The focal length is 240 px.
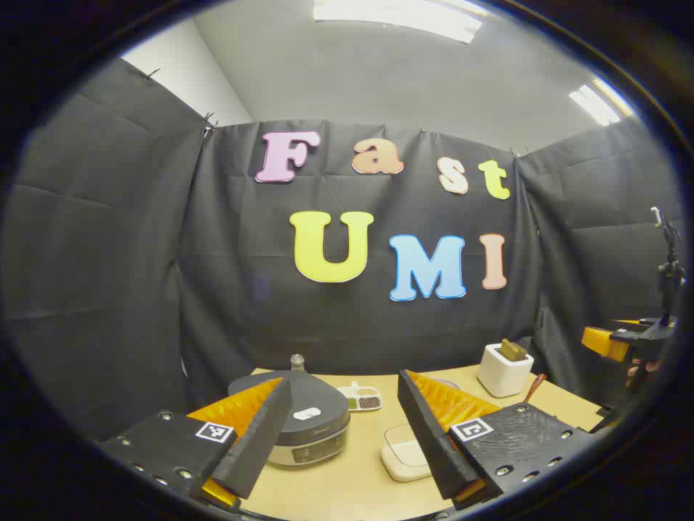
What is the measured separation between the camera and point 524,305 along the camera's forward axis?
1.02 metres

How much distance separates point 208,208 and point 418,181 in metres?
1.01

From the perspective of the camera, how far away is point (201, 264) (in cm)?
88.8

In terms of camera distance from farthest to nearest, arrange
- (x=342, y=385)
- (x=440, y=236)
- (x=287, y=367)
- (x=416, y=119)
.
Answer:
(x=416, y=119) > (x=440, y=236) > (x=287, y=367) > (x=342, y=385)

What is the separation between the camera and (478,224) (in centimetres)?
103.5

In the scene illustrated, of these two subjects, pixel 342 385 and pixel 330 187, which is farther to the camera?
pixel 330 187

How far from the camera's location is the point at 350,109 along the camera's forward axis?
205.8cm

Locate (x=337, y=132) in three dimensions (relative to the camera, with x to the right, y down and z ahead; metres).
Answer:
(-0.047, -0.747, 1.022)

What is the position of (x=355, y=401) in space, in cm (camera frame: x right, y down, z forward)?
(3.0, 53.6, 64.4)

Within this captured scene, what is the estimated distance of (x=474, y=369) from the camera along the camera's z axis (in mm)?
852

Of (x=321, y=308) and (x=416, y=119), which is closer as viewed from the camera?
(x=321, y=308)

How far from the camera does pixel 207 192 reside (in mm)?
926

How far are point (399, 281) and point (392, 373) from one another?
0.49 m

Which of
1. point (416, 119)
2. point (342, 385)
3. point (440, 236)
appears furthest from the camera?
point (416, 119)

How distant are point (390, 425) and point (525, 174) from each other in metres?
1.65

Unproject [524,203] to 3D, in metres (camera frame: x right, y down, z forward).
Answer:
(1.086, -0.404, 1.065)

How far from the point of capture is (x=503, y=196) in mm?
1066

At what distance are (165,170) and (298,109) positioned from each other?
209.1cm

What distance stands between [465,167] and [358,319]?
3.503 ft

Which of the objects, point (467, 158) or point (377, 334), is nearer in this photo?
point (377, 334)

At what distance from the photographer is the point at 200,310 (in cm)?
86.0

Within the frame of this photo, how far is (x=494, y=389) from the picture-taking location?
1.886ft

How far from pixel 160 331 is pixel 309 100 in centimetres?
277.9
